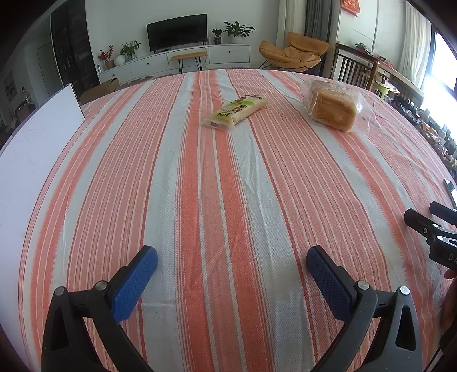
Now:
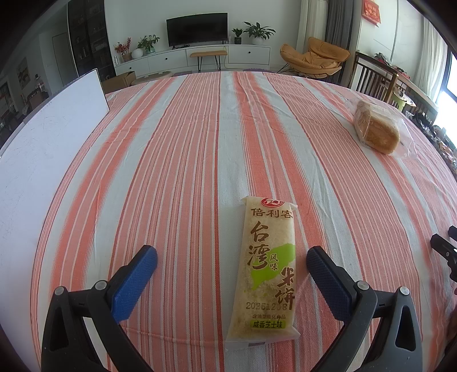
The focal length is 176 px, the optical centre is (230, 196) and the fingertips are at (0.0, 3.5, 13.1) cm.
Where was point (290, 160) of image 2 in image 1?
[223, 144]
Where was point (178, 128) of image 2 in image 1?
[134, 129]
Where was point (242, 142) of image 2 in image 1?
[182, 134]
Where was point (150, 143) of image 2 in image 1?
[110, 145]
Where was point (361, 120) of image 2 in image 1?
[311, 99]
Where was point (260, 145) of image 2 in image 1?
[198, 134]
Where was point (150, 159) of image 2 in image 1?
[108, 158]
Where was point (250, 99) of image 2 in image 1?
[202, 95]
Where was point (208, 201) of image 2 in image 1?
[143, 186]
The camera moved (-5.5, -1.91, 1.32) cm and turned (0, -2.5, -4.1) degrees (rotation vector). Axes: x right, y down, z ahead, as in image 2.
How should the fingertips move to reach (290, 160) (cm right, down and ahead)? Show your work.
Same point in image 1: (223, 144)
Lens distortion: small
With the camera's turn undone = (223, 144) rotated by (0, 2.5, 4.1) degrees = (234, 144)
Parallax in x = 234 − 290 = -56 px
Pixels from centre = 234 − 230 = 4 px
Depth = (focal length × move right − pixels from centre × move ahead) ÷ parallax = (176 × (-5.5) − 4 × 1.32) ÷ (-56) = (-968 − 5.28) ÷ (-56) = -973.28 ÷ (-56) = 17.4 cm
Right of the camera ≈ 6.2 cm
Down from the camera ≈ -3.7 cm
From the fingertips = (right, down, depth) − fingertips = (6.2, -3.7, 17.4) − (0.0, 3.5, 13.1) = (6.2, -7.2, 4.3) cm
Would the fingertips close on that exact spot? no
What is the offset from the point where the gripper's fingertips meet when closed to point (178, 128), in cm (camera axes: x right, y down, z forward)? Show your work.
Same point in image 1: (134, 129)
Lens distortion: too large to triangulate
Depth by eye ≈ 20.0 cm
Right of the camera ≈ -6.4 cm
Down from the camera ≈ -8.4 cm
From the fingertips = (right, down, depth) − fingertips = (-6.4, -8.4, 20.0) − (0.0, 3.5, 13.1) = (-6.4, -11.9, 6.9) cm
Would the fingertips close on that exact spot? no
